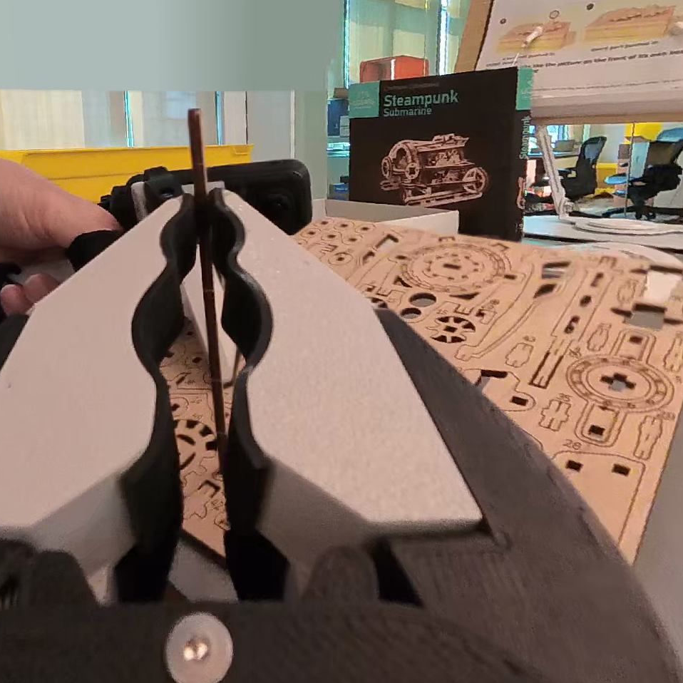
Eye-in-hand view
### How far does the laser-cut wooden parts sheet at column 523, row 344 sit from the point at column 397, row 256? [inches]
I get 3.3 inches.

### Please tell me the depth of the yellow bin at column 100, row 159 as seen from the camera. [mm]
The depth is 497 millimeters.

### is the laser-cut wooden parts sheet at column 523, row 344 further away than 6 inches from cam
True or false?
true

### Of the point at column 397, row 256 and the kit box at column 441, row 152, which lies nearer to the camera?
The point at column 397, row 256 sits closer.

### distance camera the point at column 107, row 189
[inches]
That's 20.0 inches.

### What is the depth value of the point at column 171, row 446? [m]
I'd estimate 0.080 meters.

